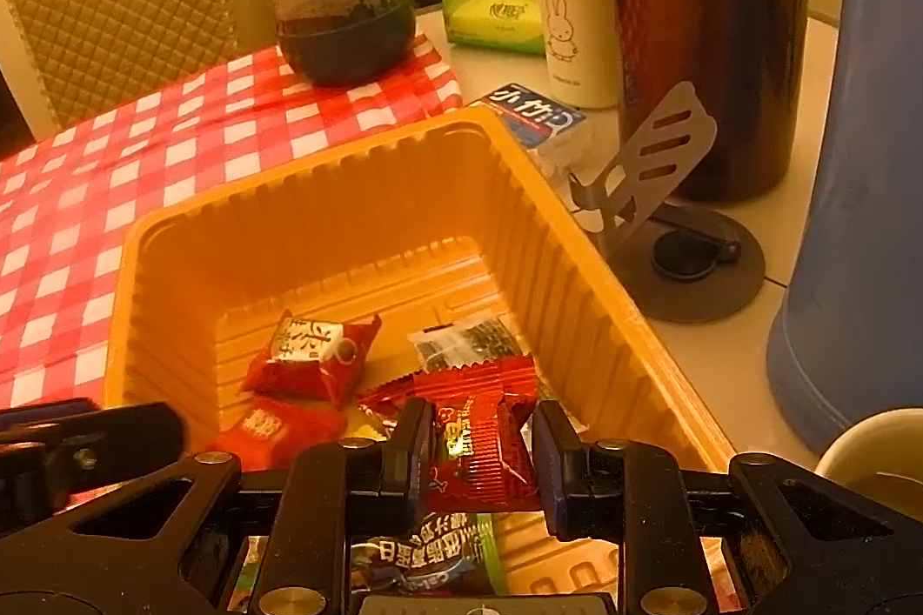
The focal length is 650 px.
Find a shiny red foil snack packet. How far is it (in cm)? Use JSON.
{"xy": [311, 358], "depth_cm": 28.2}
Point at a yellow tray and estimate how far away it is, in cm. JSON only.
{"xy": [423, 225], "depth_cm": 36.5}
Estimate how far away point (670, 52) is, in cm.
32.1
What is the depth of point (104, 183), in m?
0.49
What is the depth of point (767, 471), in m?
0.08
